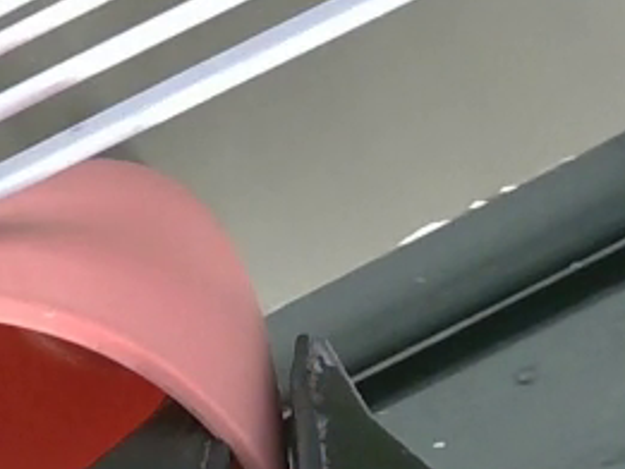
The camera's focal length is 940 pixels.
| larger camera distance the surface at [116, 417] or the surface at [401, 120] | surface at [401, 120] |
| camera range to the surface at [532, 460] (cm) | 27.3 |
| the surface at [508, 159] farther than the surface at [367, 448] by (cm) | 14.4 |
